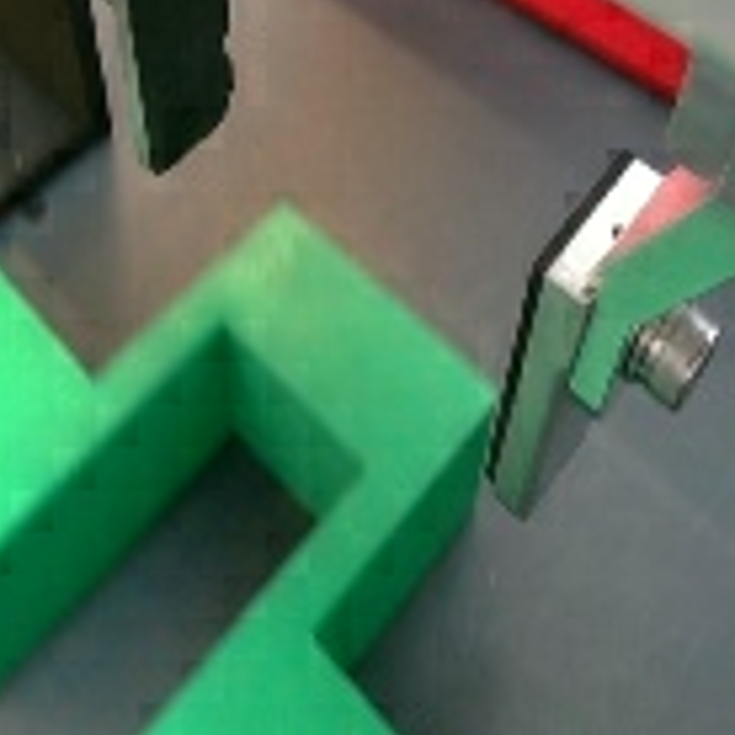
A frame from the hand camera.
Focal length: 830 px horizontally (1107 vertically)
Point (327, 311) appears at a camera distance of 7.0 inches.
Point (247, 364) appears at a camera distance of 6.9 inches.
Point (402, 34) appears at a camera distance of 10.9 inches.
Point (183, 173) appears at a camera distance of 9.5 inches.
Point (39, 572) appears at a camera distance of 6.3 inches.
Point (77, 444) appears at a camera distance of 6.2 inches.
